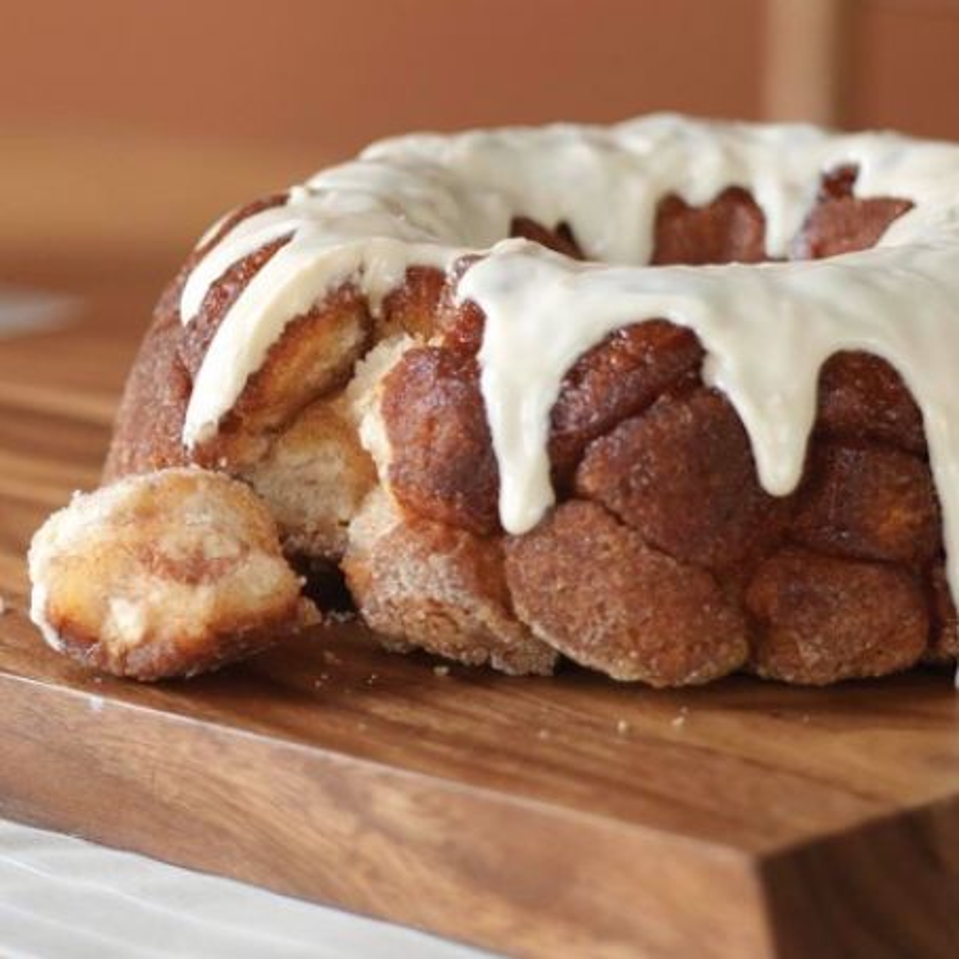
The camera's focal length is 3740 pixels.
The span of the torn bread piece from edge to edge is 5.5 cm.
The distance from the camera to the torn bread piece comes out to 77.6 cm.
